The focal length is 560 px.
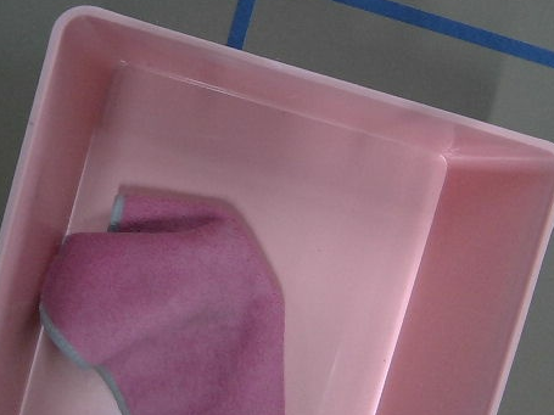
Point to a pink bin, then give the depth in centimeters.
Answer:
(491, 287), 30.1 centimeters

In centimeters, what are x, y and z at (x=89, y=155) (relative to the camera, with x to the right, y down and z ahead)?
(-11.3, -3.1, 33.3)

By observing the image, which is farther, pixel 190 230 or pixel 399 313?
pixel 399 313

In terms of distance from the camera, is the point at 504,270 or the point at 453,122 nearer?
the point at 453,122

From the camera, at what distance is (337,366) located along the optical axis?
373mm

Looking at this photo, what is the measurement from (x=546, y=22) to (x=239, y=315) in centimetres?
27.2

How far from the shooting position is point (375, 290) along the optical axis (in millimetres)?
370

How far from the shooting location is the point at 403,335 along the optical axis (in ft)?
1.220

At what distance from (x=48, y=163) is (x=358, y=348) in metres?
0.226

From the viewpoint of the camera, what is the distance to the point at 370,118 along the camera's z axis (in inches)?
12.08

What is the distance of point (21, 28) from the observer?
1.051 feet

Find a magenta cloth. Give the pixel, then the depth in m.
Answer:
(188, 336), 0.349 m

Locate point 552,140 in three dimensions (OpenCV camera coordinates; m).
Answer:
(0.182, -0.045, 0.380)

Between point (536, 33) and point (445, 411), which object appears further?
point (536, 33)

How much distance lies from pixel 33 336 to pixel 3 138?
4.72 inches

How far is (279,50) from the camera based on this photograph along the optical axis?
1.130 ft

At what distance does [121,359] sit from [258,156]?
0.149m

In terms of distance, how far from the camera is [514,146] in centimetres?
27.6

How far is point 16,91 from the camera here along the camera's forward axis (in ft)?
1.066
